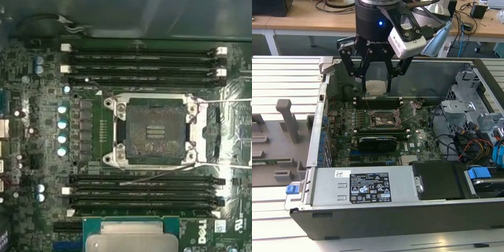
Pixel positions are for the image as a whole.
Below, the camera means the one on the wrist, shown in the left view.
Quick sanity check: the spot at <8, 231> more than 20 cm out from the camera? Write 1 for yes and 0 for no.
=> 1
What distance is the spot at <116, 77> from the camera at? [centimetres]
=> 32.4
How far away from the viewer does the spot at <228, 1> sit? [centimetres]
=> 23.8
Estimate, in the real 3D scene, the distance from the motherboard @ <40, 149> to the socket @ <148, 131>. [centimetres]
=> 10.8
